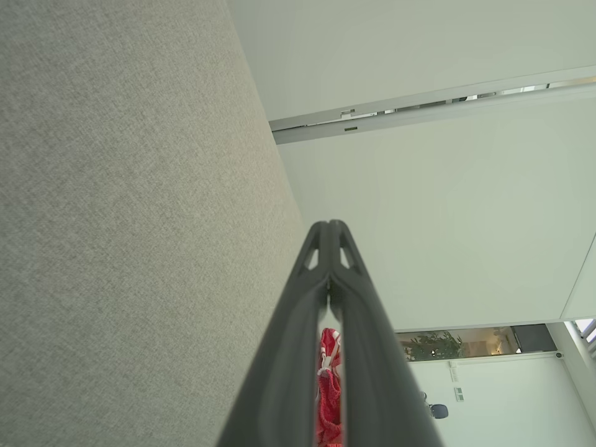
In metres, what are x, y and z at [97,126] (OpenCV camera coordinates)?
(-0.118, -0.057, 0.180)

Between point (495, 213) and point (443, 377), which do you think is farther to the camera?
point (443, 377)

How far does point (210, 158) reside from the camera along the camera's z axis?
0.288 metres

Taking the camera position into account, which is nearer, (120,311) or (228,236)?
(120,311)

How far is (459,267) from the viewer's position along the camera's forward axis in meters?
1.091

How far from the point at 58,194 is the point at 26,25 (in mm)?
83

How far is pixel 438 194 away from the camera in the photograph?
0.898 metres

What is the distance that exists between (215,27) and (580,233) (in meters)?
1.193

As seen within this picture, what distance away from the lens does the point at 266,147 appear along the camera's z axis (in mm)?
451

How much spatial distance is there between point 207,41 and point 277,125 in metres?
0.522

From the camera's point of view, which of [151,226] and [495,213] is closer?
[151,226]

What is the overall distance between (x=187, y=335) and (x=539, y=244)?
3.789 feet

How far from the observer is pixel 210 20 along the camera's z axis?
317 millimetres

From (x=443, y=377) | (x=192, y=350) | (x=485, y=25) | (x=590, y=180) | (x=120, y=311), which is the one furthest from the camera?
(x=443, y=377)

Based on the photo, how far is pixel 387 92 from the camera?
28.59 inches

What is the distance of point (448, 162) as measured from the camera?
32.48 inches

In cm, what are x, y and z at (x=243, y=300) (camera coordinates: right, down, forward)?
(-5.7, 8.1, 32.8)

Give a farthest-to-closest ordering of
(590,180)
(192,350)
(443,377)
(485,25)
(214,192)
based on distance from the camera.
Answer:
1. (443,377)
2. (590,180)
3. (485,25)
4. (214,192)
5. (192,350)

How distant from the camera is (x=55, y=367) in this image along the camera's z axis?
16.1 centimetres

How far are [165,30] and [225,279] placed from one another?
0.722 ft

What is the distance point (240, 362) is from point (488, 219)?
0.917 m

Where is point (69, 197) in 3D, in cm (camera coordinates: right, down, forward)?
(-12.1, -1.4, 16.5)

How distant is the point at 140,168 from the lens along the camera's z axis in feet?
0.684
